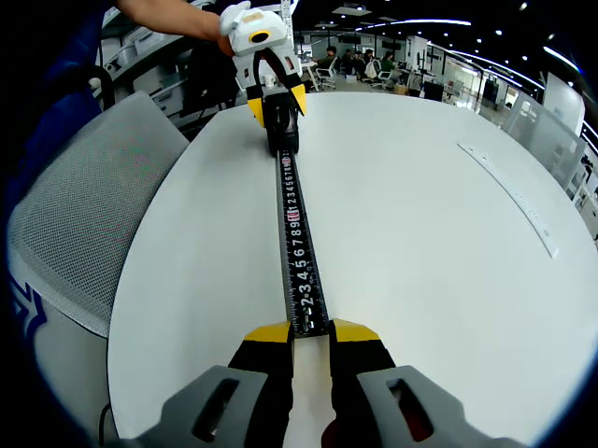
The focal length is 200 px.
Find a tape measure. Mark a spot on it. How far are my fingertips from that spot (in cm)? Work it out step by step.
Where the fingertips would meet: pixel (312, 319), depth ≈ 12.5 cm
Tape measure: pixel (304, 294), depth ≈ 12.4 cm
Forward = object depth - fingertip depth = 12.4 - 12.5 = -0.1 cm
Right of the fingertips ≈ -0.6 cm
Down from the fingertips ≈ -1.9 cm
Distance = sqrt(forward^2 + right^2 + down^2) = sqrt((-0.1)^2 + (-0.6)^2 + (-1.9)^2) = 2.0 cm
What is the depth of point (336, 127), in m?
0.338
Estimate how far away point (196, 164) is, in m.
0.295
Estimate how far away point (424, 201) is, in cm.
19.8
